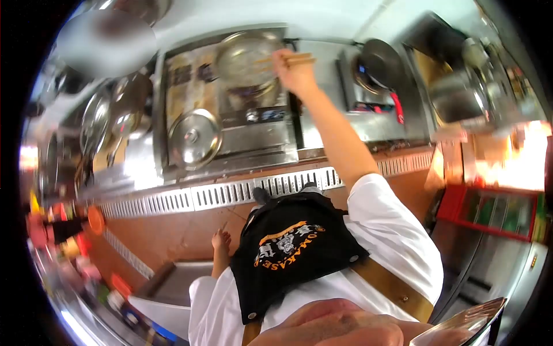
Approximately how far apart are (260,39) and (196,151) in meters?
0.587

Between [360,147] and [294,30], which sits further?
[294,30]

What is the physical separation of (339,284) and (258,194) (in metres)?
1.304

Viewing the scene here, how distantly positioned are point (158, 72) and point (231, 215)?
1162 millimetres

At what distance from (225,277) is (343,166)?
369mm

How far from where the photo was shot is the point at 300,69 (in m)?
0.332

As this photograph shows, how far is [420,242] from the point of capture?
183 mm

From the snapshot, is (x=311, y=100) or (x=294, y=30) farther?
(x=294, y=30)

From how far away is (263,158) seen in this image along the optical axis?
96.0 cm

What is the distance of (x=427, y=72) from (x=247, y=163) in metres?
1.307

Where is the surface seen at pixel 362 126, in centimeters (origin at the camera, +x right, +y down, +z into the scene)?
(42.0, -29.0, 94.6)

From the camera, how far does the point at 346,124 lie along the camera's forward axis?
0.363m

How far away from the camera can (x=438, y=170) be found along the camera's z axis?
1744 mm

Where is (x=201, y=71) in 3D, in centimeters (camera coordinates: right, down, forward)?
(-37.0, -43.4, 57.2)

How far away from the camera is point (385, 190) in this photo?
0.305 meters

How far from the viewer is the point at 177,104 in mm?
740

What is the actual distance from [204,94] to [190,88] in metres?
0.098

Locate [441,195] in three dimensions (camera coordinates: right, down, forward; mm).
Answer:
(2030, 268, 1727)

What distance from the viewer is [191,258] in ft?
4.435

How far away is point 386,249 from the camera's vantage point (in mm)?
205
